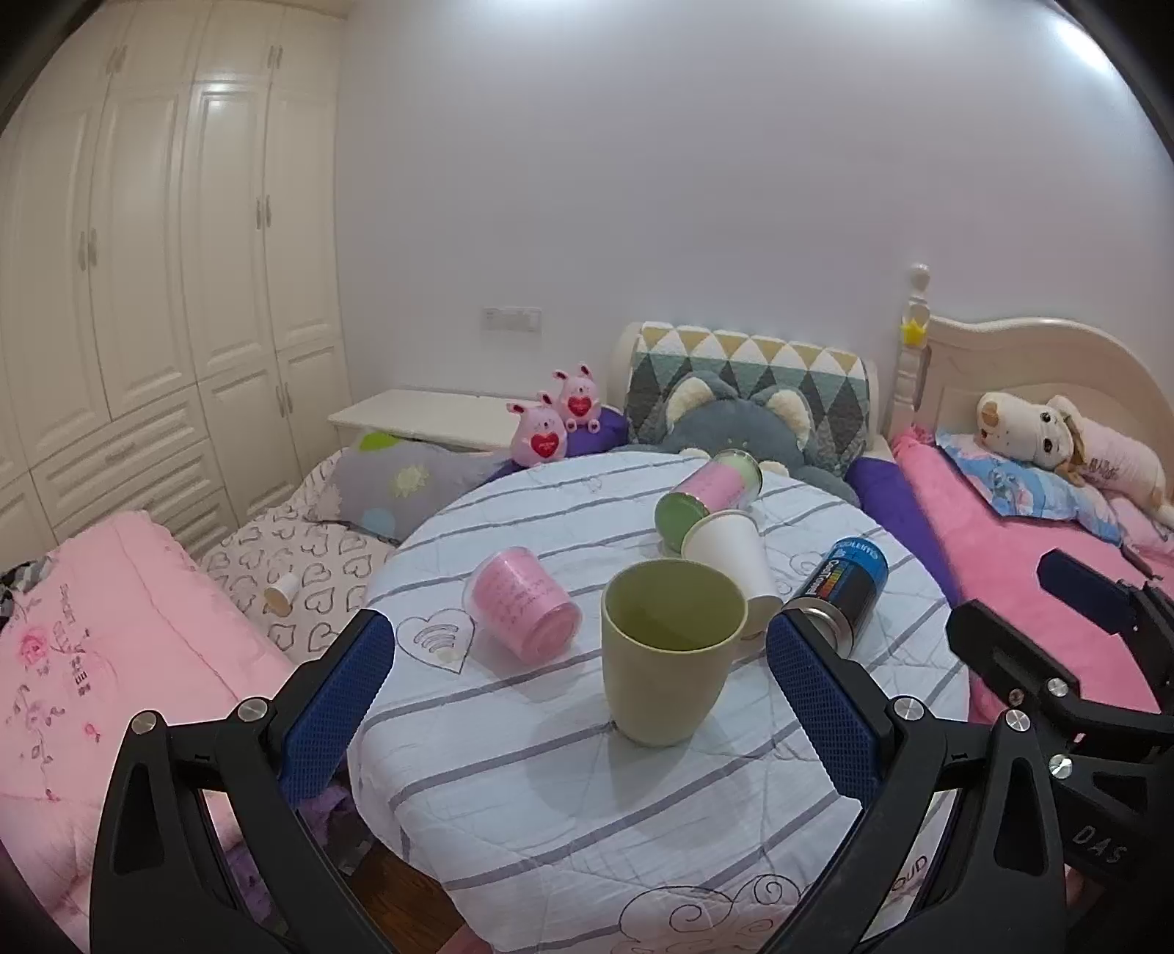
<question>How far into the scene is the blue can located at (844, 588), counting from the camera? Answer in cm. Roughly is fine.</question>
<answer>28 cm</answer>
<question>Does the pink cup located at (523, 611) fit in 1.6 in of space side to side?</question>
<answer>No</answer>
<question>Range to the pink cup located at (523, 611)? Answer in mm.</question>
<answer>287 mm</answer>
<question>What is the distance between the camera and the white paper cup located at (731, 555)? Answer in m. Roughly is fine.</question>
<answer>0.33 m</answer>
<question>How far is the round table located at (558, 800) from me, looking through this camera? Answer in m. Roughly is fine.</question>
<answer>0.21 m</answer>
